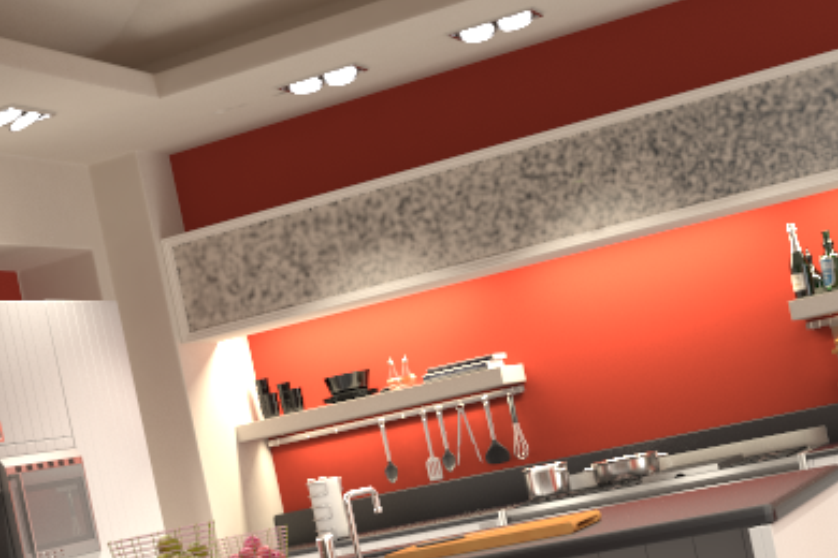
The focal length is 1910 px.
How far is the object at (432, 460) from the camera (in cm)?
931.8
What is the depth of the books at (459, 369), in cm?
898.8
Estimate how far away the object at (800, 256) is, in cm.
821.5
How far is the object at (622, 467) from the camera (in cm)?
858.3
